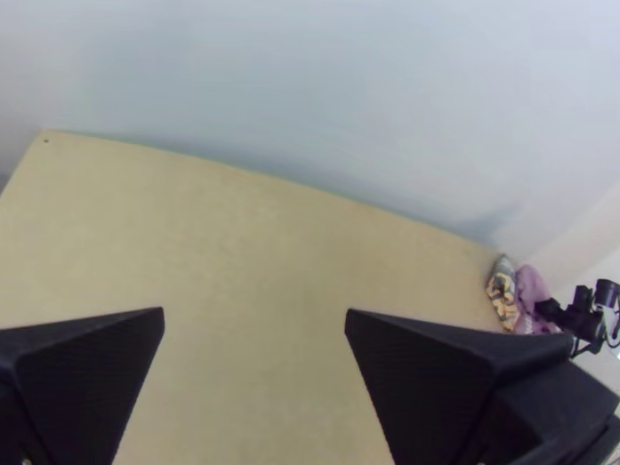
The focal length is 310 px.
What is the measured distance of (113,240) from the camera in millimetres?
331

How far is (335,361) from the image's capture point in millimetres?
385

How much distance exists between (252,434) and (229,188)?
13.74 inches

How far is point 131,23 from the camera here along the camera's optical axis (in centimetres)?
27.5

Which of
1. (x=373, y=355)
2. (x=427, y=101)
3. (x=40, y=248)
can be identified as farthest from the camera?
(x=427, y=101)

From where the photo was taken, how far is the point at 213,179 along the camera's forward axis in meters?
0.453

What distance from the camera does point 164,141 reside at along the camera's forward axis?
1.447 feet

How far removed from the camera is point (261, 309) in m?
0.378

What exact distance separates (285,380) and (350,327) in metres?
0.278

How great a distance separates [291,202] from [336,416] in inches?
13.00

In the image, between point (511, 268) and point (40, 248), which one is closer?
point (40, 248)

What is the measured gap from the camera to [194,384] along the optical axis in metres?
0.293

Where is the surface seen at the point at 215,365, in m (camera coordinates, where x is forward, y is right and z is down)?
(0.316, -0.103, 0.154)

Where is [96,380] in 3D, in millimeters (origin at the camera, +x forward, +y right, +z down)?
(54, -49, 36)

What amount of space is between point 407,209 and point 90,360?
66.3 centimetres

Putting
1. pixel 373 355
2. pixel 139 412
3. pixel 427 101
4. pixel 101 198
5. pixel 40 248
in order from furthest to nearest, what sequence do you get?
pixel 427 101, pixel 101 198, pixel 40 248, pixel 139 412, pixel 373 355

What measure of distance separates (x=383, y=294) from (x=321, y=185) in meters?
0.227

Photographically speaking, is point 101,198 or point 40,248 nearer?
point 40,248

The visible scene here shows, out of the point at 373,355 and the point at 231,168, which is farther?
the point at 231,168

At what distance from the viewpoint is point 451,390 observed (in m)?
0.058

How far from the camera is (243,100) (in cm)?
41.0

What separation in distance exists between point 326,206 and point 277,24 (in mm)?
306

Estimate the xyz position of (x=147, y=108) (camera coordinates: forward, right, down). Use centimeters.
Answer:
(38.6, -23.6, -19.1)
